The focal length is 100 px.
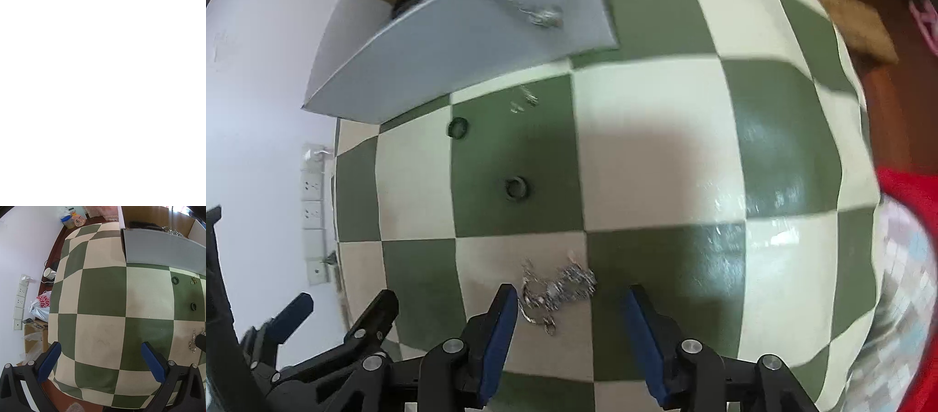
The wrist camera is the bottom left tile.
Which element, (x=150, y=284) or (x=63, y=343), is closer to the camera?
(x=150, y=284)

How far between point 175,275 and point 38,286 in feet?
3.057

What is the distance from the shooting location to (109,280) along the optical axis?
146mm

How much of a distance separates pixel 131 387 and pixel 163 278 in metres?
0.182

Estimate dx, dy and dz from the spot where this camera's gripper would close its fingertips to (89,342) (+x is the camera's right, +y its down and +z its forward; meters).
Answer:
(-0.017, 0.010, 0.012)

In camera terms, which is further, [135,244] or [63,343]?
[63,343]

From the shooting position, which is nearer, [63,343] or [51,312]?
[63,343]

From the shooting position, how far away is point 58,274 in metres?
0.234

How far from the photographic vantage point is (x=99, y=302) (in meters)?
0.145

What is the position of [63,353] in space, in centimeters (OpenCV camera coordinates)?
(-7.7, 8.7, 16.3)

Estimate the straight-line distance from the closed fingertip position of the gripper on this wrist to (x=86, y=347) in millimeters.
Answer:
31

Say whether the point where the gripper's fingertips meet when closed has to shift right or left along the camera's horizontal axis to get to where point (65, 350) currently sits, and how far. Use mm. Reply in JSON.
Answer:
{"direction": "left", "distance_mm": 66}

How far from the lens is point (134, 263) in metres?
0.141

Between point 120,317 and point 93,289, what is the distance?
2.35 inches

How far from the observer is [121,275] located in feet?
0.468

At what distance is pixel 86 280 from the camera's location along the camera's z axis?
156mm

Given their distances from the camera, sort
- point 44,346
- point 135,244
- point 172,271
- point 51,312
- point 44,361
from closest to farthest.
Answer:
point 44,361 < point 135,244 < point 172,271 < point 51,312 < point 44,346

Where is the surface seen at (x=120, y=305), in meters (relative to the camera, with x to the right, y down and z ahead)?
(0.025, -0.004, 0.137)

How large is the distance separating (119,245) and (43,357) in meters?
0.201

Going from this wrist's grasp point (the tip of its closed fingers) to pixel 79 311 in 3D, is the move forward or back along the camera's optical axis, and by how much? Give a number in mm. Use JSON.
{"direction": "forward", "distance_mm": 23}

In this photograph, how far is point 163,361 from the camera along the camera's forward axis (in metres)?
0.065

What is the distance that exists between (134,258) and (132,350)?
0.135 meters

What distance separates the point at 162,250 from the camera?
0.305ft

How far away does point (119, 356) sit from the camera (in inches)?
4.99

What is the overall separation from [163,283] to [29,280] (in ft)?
2.879

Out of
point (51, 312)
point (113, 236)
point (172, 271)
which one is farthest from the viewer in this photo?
point (51, 312)

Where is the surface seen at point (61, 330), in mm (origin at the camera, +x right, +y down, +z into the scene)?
(-86, 43, 182)
